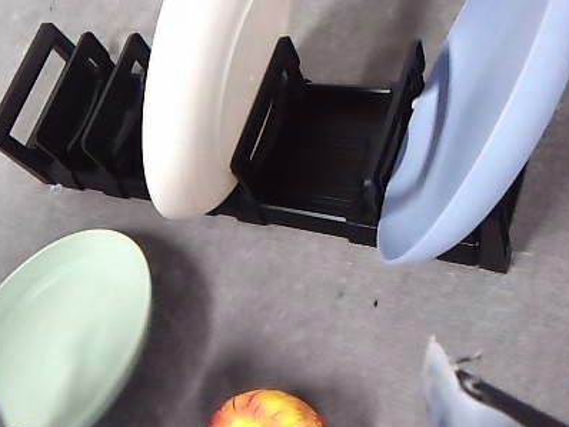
### sideways + vertical offset from gripper axis to the cream plate seen at (212, 52)
3 mm to the right; 47 mm up.

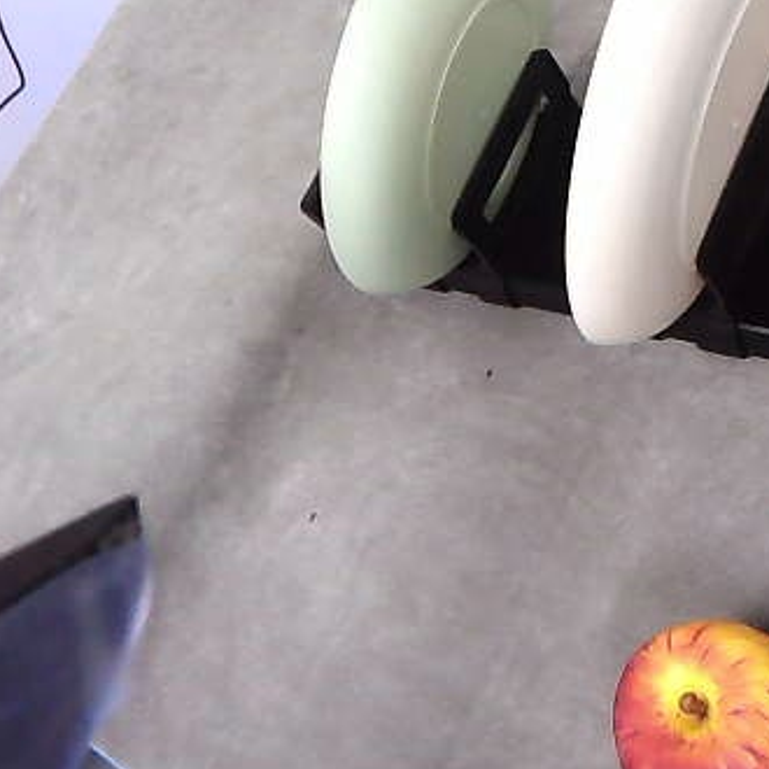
### sideways + vertical offset from gripper axis to the green plate seen at (436, 85)
35 mm to the left; 6 mm up.

